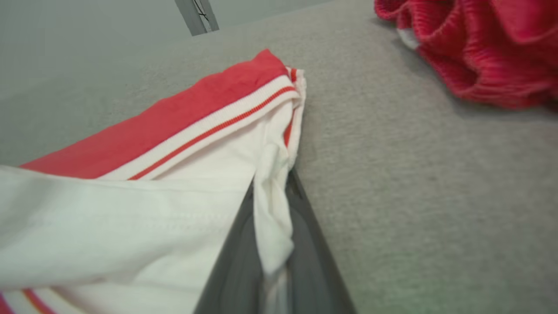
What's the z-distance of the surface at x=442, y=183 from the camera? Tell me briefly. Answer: It's about 8.4 cm away.
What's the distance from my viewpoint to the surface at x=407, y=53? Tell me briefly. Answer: Close to 13.7 cm.
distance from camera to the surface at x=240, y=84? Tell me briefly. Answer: About 13.0 cm from the camera.
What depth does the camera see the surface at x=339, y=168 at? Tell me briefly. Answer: Around 9.7 cm.
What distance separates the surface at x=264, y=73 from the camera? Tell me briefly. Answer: Roughly 12.8 cm from the viewpoint.
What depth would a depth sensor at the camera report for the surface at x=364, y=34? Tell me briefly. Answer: Its depth is about 16.5 cm.
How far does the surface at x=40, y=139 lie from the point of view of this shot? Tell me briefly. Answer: 16.8 cm or so.
